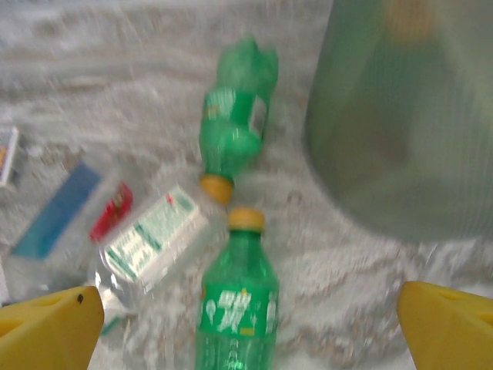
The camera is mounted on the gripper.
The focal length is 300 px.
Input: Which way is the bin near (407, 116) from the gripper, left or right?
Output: right
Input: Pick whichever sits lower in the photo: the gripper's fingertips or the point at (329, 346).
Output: The point at (329, 346)
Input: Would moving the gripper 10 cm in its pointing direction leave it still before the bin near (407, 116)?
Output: No
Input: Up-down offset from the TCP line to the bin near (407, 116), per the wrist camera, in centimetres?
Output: 4.1 up
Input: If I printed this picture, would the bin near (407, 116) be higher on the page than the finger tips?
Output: Yes
